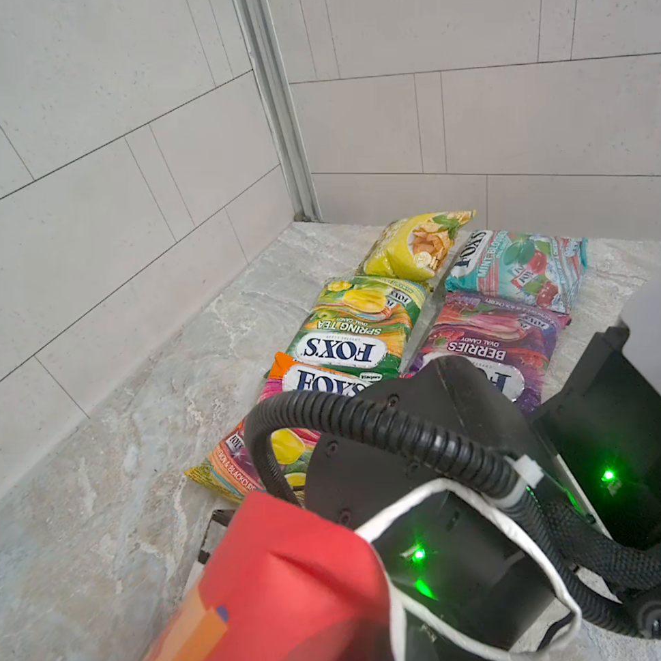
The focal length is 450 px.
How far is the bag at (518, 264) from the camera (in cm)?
51.2
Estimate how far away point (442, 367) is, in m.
0.162
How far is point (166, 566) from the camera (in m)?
0.356
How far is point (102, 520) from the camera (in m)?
0.396
